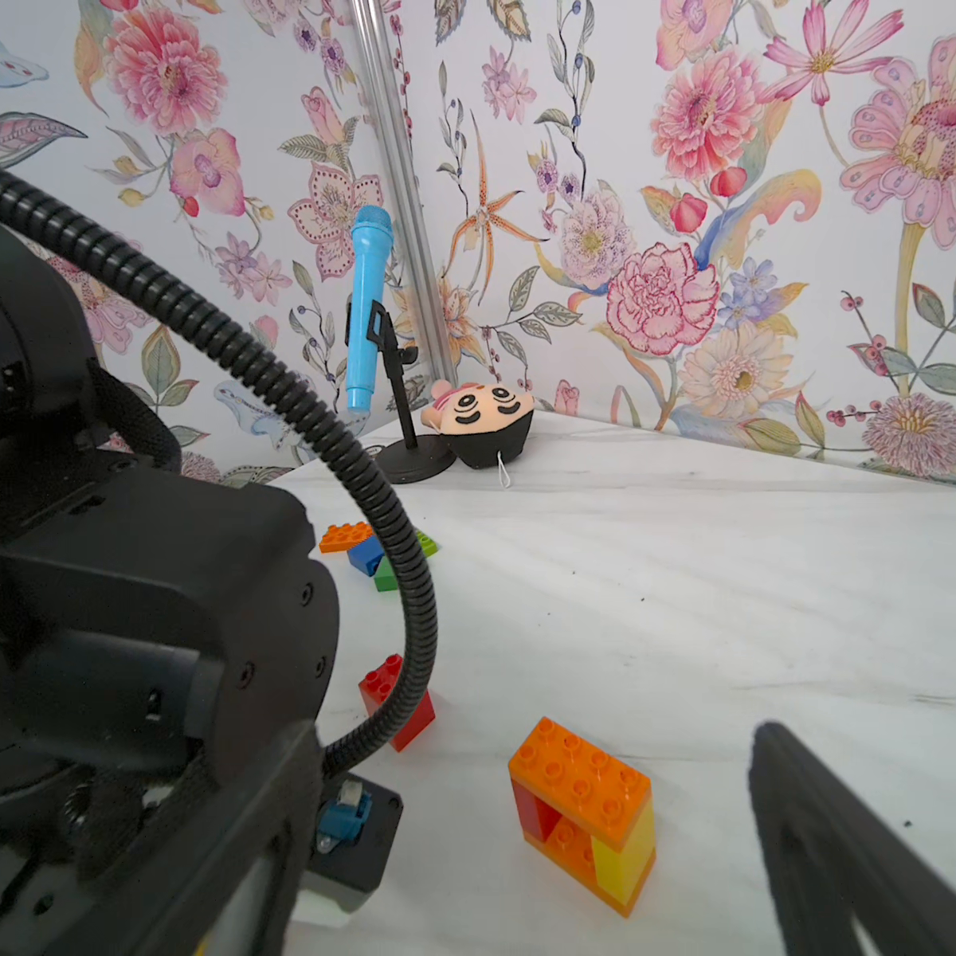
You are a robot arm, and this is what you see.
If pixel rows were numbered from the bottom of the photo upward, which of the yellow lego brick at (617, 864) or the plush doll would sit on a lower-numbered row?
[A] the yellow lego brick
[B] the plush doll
A

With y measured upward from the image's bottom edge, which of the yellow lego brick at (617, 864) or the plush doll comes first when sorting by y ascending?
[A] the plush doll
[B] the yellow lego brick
B

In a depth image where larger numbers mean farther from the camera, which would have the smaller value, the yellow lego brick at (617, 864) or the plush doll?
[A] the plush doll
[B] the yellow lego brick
B

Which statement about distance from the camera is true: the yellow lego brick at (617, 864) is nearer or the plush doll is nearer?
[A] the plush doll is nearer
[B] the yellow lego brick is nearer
B

